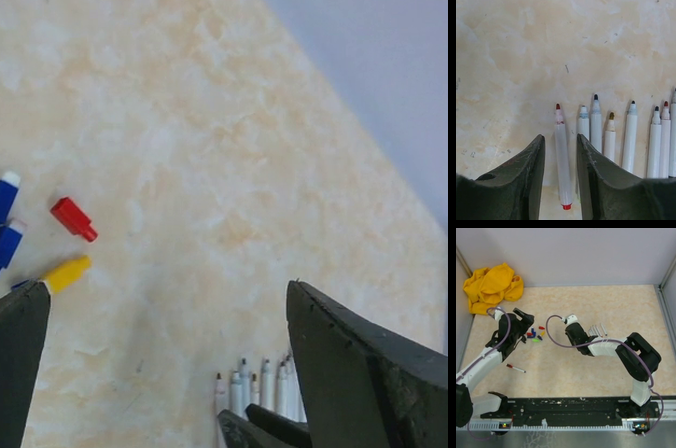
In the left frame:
| viewer distance to point (240, 362) | 42 cm. |
| depth order point (144, 133) vs point (241, 36) - farther | Point (241, 36). |
| camera depth of point (302, 165) | 53 cm. |
